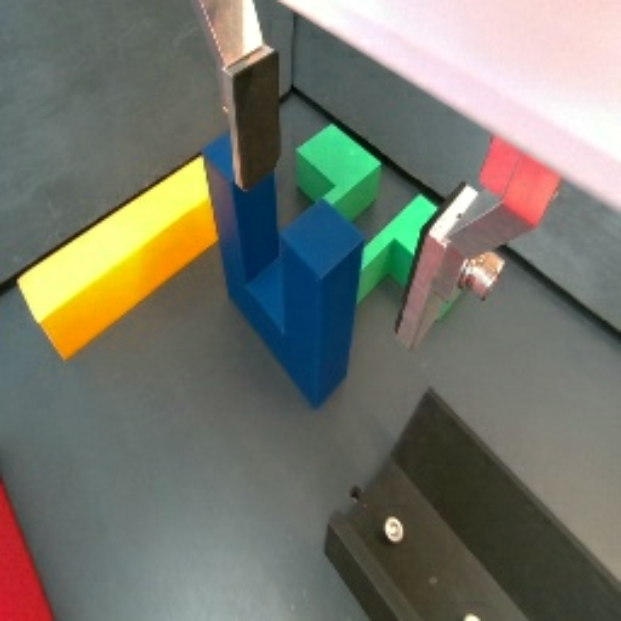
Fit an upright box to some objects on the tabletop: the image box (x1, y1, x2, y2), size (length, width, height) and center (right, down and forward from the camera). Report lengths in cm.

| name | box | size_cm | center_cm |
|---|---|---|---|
| blue U-shaped block | [204, 136, 364, 408] | [9.9, 3.3, 9.9] | [-1.8, -1.4, 23.7] |

